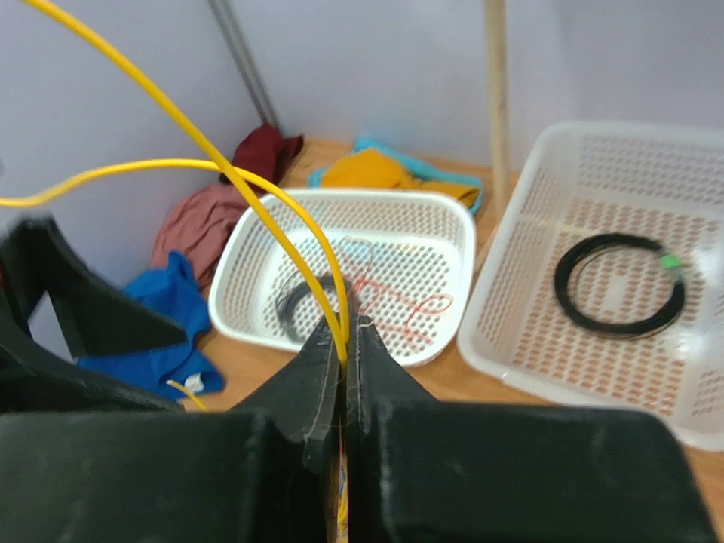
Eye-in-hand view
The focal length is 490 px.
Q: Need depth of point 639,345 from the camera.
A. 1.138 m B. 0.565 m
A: B. 0.565 m
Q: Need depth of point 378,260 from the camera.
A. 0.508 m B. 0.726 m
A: B. 0.726 m
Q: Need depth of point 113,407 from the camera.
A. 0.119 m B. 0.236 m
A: B. 0.236 m
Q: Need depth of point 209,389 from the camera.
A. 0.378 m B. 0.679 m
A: B. 0.679 m
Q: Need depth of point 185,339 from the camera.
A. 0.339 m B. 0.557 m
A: A. 0.339 m
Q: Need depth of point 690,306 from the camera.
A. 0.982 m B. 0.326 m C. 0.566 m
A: C. 0.566 m
